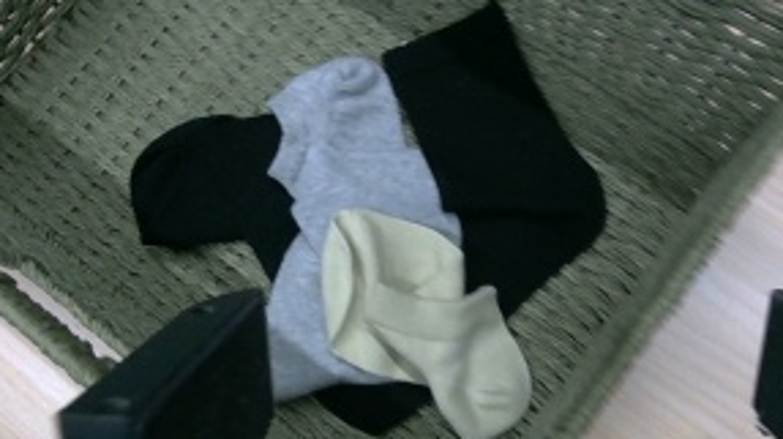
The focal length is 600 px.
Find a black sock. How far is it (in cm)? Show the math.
Location: (516, 181)
Edge pixels: (438, 31), (552, 273)
Size in the image = √((552 − 438)² + (273 − 31)²) = 268 px
True size ≈ 14.9 cm
Distance = focal length × true size ÷ size in the image = 600 × 14.9 ÷ 268 = 33.4 cm
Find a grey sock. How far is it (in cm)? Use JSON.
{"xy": [345, 164], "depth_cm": 31.1}
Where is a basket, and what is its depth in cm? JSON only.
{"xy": [686, 55], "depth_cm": 26.5}
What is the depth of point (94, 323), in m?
0.257
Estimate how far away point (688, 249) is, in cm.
20.1
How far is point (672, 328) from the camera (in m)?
0.308
